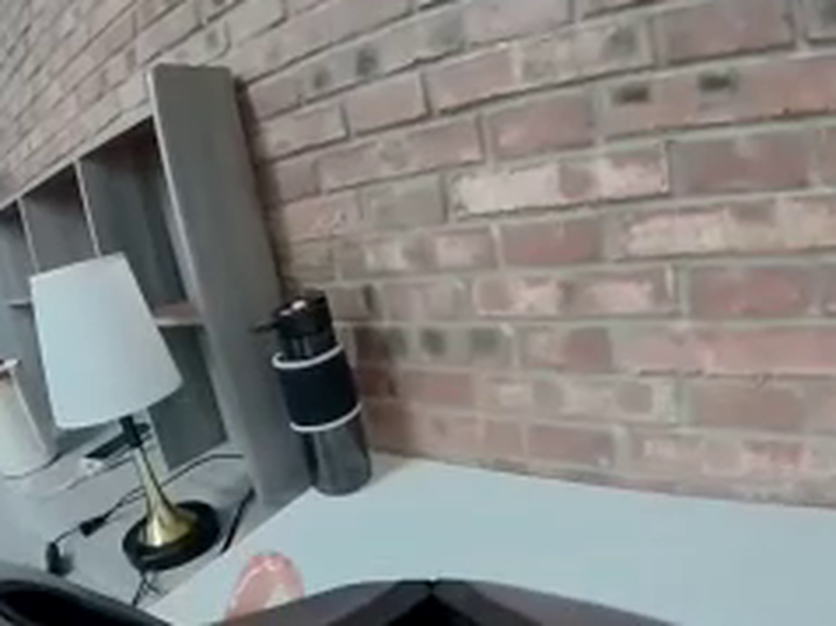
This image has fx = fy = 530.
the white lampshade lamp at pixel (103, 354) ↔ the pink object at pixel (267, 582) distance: 0.440 meters
